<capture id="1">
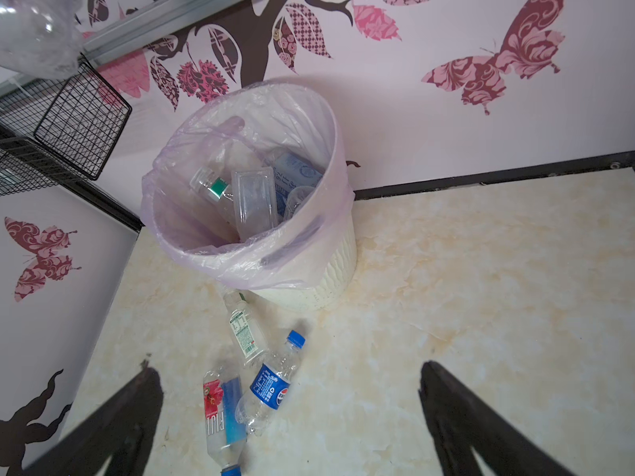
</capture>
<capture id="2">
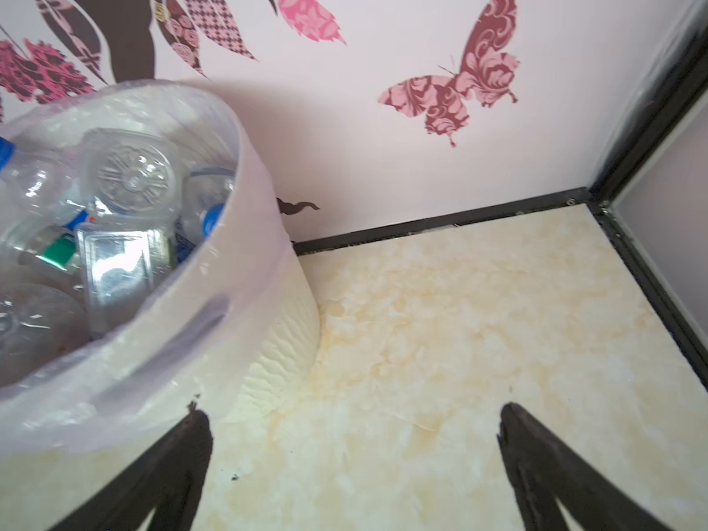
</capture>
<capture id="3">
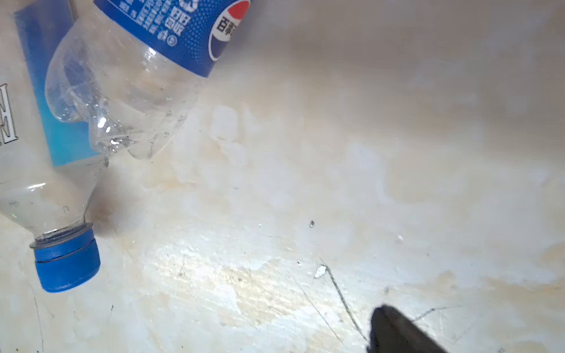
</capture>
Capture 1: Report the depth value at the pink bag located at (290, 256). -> Approximately 11.3 in.
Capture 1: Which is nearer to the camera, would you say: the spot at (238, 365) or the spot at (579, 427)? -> That's the spot at (579, 427).
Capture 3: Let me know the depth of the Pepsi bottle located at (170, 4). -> Depth: 4.8 in.
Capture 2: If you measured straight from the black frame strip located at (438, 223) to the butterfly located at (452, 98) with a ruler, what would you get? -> Approximately 7.8 in.
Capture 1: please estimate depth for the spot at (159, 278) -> Approximately 26.1 in.
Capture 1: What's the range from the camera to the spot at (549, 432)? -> That's 15.2 in.
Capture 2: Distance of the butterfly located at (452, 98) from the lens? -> 15.0 in from the camera.
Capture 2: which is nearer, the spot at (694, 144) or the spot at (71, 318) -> Pretty sure it's the spot at (71, 318).
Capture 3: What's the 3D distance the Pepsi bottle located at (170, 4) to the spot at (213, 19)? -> My estimate is 0.7 in.
